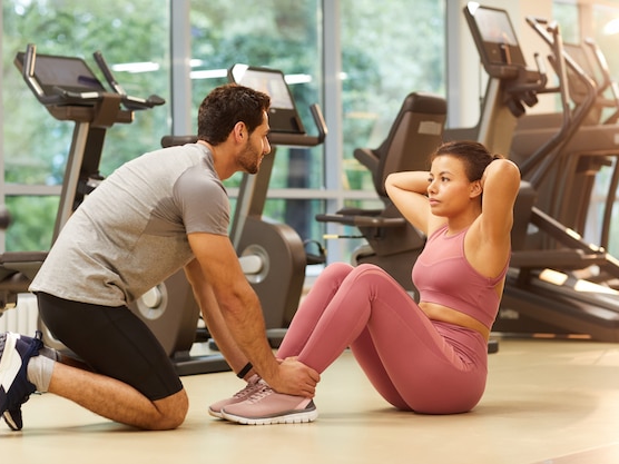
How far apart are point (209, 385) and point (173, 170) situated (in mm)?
2203

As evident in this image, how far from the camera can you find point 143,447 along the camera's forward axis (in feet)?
14.2

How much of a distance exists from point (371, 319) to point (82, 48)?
19.8 feet

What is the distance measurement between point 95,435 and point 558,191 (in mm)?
7017

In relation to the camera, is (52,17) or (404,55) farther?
(404,55)

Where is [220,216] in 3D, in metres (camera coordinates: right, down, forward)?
(-0.25, -0.04, 4.53)

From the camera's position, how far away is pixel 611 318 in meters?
9.32

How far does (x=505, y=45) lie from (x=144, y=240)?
5451 millimetres

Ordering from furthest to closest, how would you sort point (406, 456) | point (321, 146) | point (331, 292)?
point (321, 146) → point (331, 292) → point (406, 456)

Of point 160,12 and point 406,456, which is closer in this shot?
point 406,456

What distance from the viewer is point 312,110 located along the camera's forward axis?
908 cm

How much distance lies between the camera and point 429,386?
5002 mm

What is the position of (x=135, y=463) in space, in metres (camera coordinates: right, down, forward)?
(-0.43, 0.57, 3.99)

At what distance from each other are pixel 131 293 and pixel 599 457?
1474mm

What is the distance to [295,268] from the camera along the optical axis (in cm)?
849

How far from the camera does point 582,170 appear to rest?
1143cm

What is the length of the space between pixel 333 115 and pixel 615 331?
14.3 feet

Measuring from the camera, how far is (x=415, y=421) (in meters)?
5.03

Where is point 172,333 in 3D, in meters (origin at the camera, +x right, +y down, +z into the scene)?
(-0.62, 0.46, 7.33)

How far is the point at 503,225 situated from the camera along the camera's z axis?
484 centimetres

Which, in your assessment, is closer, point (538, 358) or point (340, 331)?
point (340, 331)

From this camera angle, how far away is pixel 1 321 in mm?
9257

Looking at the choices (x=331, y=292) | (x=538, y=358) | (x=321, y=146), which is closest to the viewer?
(x=331, y=292)
